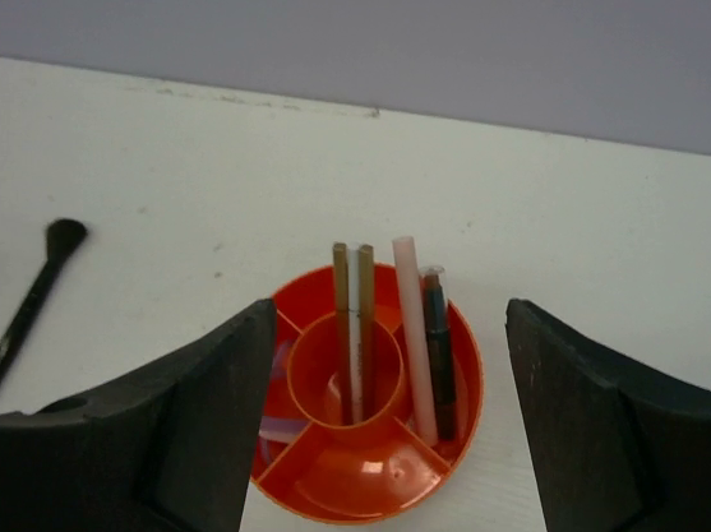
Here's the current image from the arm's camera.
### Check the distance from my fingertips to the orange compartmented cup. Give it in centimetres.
20.9 cm

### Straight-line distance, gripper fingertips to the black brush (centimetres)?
41.4 cm

